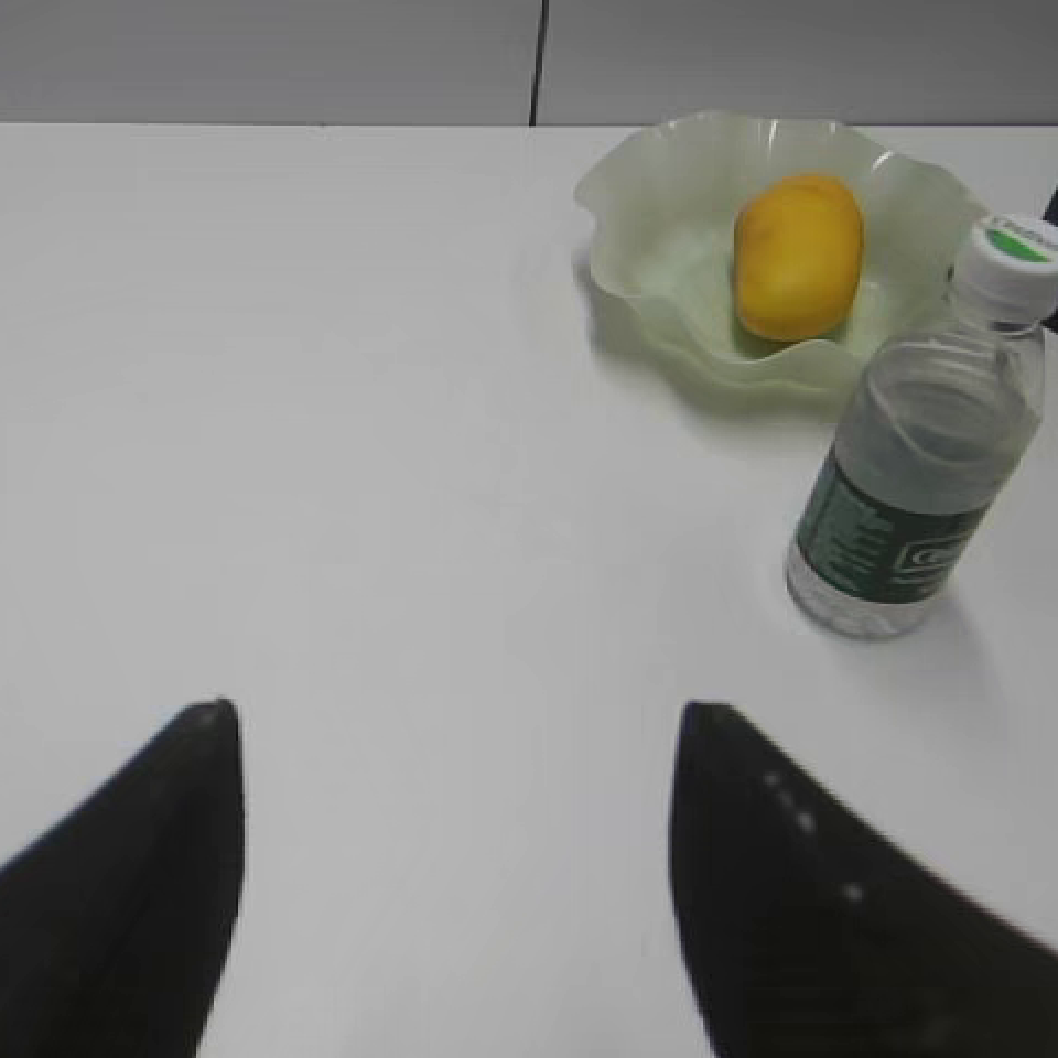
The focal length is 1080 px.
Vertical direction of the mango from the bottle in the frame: up
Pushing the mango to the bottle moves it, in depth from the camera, closer
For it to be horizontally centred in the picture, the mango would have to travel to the left.
